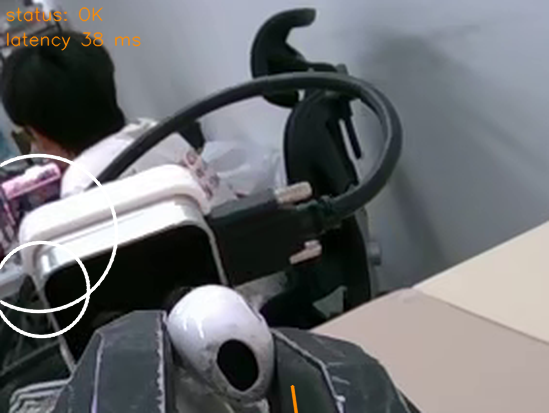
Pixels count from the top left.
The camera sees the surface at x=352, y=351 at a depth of 84 mm.
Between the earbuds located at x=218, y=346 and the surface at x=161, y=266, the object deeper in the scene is the surface at x=161, y=266.
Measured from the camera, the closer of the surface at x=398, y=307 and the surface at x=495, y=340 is the surface at x=495, y=340.
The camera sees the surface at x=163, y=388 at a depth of 71 mm.
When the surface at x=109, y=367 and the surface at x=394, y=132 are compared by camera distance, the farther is the surface at x=394, y=132.
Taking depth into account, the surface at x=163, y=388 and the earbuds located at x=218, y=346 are 20 mm apart.
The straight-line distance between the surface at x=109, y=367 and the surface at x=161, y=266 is 107 mm.
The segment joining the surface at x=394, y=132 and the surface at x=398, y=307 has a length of 538 mm.
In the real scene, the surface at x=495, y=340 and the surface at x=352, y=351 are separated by 573 mm, point to point.
